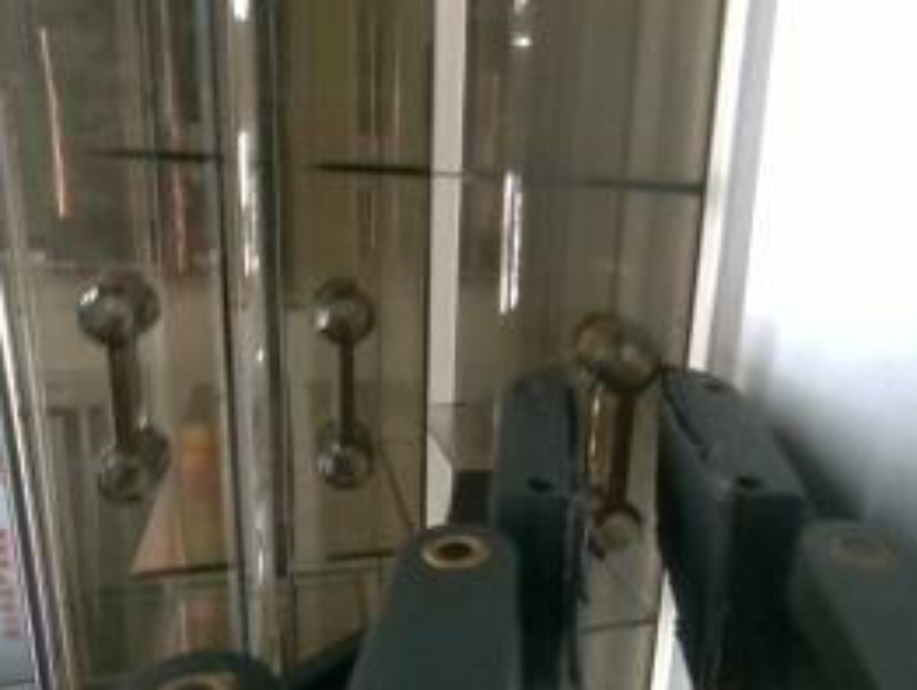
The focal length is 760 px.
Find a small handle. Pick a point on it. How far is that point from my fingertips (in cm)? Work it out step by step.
Where the fingertips would meet: at (600, 439), depth ≈ 11.4 cm
Small handle: at (120, 302), depth ≈ 9.7 cm
Ahead = object depth - fingertip depth = 9.7 - 11.4 = -1.7 cm
Right of the fingertips ≈ -6.3 cm
Down from the fingertips ≈ -1.8 cm
Total distance = √(ahead² + right² + down²) = √((-1.7)² + (-6.3)² + (-1.8)²) = 6.8 cm
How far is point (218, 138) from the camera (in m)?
0.099
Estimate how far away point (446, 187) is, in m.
0.107
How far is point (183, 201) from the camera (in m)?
0.099
